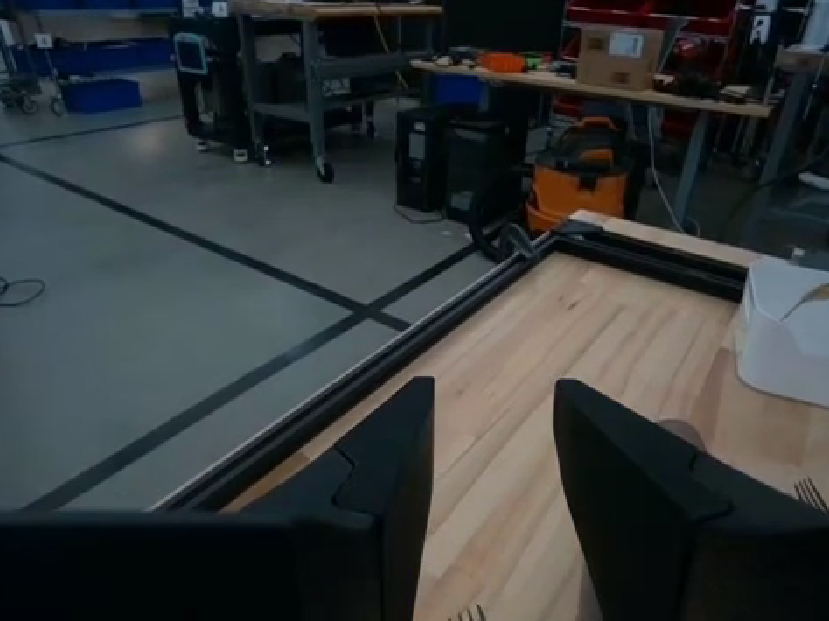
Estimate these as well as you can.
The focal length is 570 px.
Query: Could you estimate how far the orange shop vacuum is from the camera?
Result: 2741 mm
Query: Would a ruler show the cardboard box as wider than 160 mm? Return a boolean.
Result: true
